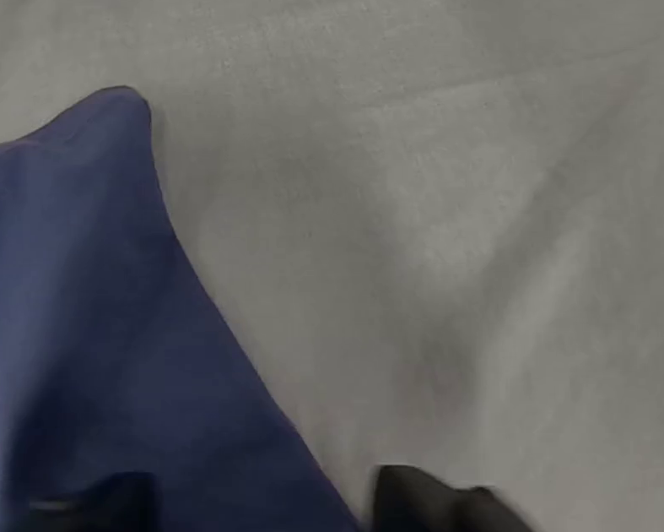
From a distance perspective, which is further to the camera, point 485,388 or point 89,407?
point 89,407

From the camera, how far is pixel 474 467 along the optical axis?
126 mm

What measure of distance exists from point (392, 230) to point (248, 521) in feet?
0.361

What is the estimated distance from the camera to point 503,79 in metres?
0.180

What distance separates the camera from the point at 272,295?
134 millimetres

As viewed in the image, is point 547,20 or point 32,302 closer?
point 32,302

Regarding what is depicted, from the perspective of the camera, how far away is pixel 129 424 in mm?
157

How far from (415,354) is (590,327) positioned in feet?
0.208

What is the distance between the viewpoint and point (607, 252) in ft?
0.515

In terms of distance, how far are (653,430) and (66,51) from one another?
0.842ft

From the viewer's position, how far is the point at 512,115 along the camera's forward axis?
0.566ft

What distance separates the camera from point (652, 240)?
6.40 inches

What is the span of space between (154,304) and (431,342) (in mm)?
88

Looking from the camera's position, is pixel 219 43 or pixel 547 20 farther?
pixel 547 20

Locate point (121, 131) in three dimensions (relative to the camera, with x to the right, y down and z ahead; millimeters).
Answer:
(-67, -44, 142)

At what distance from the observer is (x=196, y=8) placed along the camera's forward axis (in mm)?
172

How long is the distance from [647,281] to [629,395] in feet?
0.143

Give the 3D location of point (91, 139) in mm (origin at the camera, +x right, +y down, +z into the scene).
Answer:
(-76, -41, 138)

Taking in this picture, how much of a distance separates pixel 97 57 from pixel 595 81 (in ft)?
0.695

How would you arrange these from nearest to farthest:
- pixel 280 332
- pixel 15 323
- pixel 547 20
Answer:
pixel 280 332, pixel 15 323, pixel 547 20

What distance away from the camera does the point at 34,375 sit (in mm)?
150

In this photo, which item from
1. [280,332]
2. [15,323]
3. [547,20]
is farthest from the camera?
[547,20]

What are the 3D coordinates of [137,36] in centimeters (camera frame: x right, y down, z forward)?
(-7.4, -9.0, 16.2)
